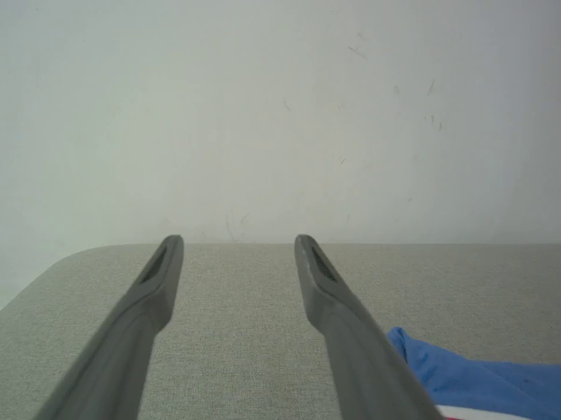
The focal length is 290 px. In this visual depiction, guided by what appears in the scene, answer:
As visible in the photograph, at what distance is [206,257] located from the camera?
44.6 cm

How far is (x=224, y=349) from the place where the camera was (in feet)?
0.905

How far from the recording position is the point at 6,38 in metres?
0.433

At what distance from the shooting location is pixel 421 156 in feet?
1.972

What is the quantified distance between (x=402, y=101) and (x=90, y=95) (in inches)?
22.93

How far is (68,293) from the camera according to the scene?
36.2cm

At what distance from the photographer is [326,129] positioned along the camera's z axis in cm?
55.9

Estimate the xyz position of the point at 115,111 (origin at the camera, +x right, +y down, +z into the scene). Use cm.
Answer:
(-31.4, -18.9, 51.0)

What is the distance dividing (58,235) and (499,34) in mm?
987

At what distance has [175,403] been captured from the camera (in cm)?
22.7

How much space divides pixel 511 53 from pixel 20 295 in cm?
89.3

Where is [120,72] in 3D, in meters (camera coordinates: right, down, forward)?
(-0.288, -0.251, 0.480)

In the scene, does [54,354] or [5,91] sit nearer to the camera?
[54,354]

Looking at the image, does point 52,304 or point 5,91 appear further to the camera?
point 5,91

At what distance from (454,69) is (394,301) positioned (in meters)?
0.440

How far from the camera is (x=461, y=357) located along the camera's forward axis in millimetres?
272

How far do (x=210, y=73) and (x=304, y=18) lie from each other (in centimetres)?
18.3

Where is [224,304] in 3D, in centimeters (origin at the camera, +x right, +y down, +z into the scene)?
(-6.7, 11.3, 33.9)

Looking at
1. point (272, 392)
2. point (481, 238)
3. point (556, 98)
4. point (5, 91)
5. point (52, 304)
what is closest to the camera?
point (272, 392)

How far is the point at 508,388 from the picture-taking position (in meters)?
0.243

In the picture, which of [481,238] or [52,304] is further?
[481,238]

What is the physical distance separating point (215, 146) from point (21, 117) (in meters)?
0.387

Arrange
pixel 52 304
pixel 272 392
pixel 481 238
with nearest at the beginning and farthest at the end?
1. pixel 272 392
2. pixel 52 304
3. pixel 481 238
